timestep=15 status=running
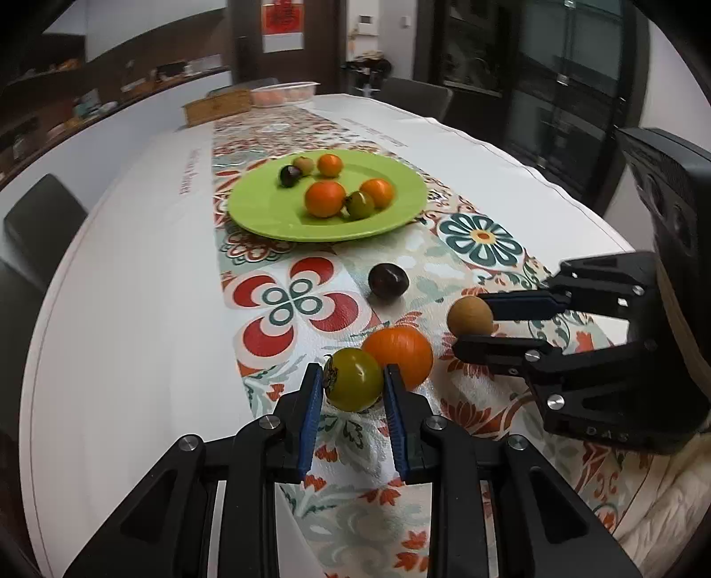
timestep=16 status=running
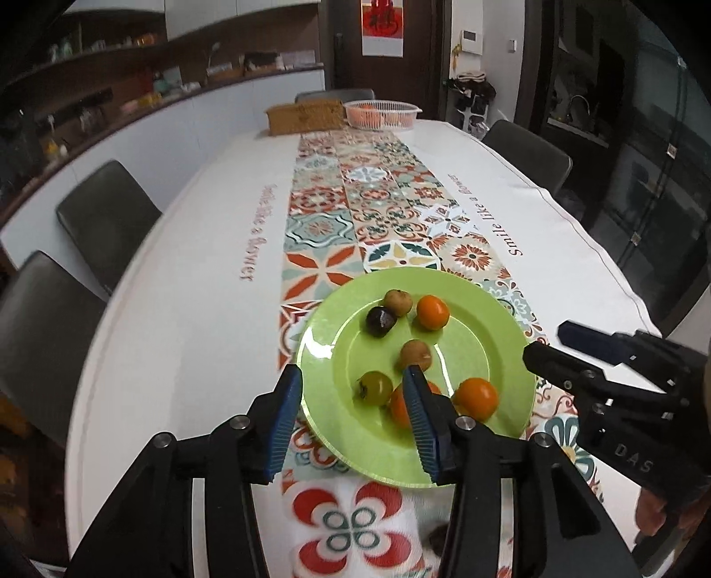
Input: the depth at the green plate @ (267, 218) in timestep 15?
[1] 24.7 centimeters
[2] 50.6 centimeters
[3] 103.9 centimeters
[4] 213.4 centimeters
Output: 1
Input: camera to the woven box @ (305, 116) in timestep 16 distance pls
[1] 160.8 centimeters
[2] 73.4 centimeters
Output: 2
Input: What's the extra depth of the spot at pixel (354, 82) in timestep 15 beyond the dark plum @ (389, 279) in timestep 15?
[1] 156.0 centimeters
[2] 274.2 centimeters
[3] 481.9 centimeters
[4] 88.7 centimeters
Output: 1
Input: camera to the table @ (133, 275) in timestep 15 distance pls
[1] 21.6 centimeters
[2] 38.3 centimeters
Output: 1
